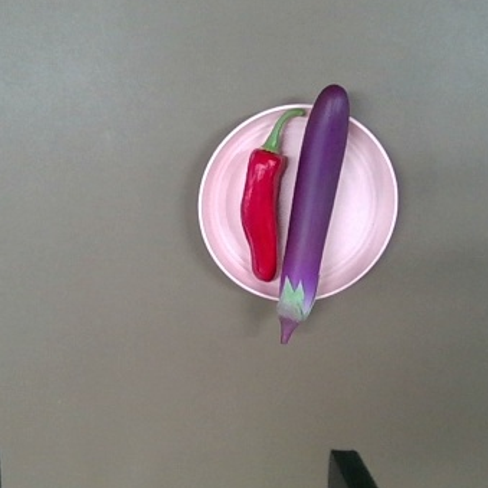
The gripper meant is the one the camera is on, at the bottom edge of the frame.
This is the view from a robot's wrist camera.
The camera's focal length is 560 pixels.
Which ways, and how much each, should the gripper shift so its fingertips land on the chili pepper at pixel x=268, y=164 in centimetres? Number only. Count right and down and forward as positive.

+7.5, -13.2, +38.2

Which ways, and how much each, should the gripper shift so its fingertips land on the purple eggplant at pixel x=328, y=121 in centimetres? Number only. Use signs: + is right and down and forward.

+12.5, -16.8, +35.3

